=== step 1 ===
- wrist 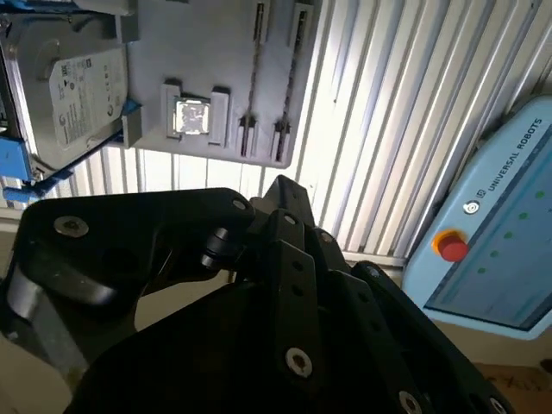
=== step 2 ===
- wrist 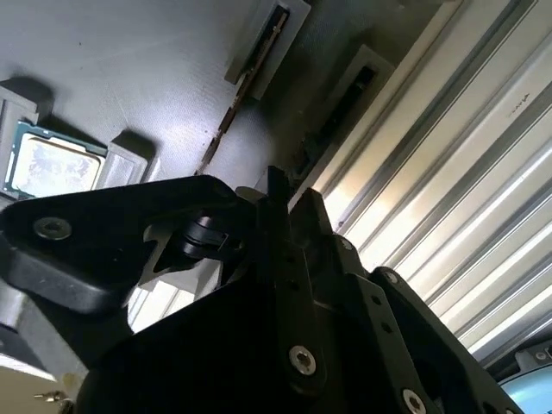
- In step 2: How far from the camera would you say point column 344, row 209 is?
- Around 18.0 cm.
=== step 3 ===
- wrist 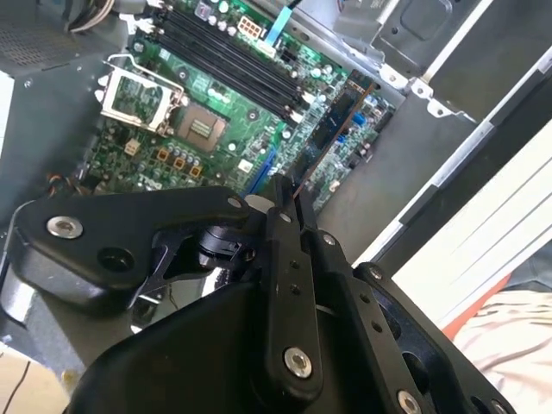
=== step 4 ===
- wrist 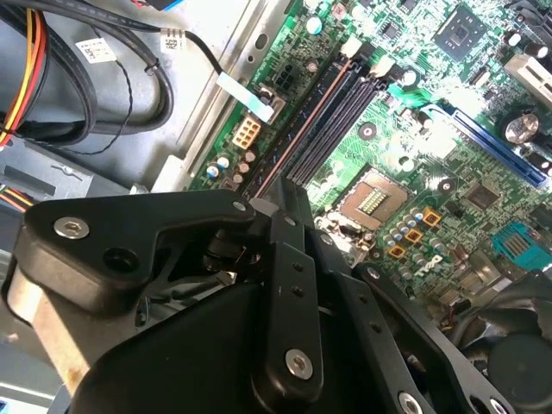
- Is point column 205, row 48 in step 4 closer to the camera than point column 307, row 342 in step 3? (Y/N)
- N.
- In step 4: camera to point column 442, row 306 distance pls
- Around 29.8 cm.
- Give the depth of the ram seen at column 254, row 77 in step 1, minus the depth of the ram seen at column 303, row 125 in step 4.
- 13.7 cm.
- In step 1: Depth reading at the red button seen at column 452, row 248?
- Around 37.1 cm.
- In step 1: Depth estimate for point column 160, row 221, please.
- Around 8.5 cm.
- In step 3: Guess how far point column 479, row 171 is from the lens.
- Around 19.6 cm.
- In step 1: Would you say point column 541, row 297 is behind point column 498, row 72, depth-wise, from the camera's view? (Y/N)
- Y.
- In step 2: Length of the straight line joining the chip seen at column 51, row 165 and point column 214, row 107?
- Around 7.7 cm.
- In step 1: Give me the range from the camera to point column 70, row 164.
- Around 25.8 cm.
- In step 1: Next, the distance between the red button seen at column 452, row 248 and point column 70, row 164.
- Around 37.7 cm.
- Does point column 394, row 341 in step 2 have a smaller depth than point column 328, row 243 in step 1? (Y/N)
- Y.
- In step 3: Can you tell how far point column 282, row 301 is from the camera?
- Around 7.6 cm.
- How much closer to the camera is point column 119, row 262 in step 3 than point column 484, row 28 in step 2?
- 6.8 cm.
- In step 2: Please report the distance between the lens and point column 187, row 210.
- Around 9.8 cm.
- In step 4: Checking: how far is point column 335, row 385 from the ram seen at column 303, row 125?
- Around 14.4 cm.
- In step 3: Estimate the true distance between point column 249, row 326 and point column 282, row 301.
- Around 0.9 cm.
